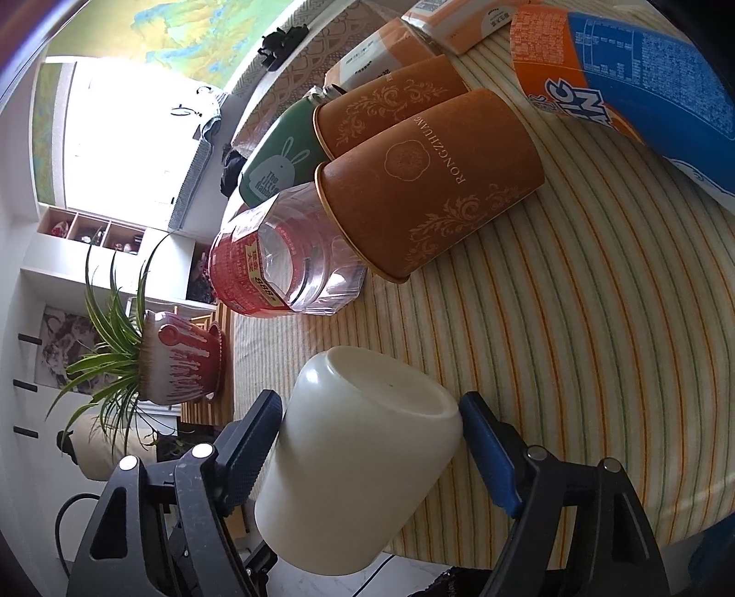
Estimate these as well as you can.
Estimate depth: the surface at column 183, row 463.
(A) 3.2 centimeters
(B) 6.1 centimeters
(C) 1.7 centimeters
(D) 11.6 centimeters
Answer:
(B)
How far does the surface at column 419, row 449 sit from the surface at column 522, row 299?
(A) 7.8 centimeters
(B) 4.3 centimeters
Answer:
(A)
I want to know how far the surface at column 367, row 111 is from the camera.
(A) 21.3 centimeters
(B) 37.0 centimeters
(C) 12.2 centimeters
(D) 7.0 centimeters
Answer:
(C)
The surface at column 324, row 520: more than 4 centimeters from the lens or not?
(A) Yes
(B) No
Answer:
(A)
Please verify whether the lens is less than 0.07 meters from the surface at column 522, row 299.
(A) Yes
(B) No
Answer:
(B)
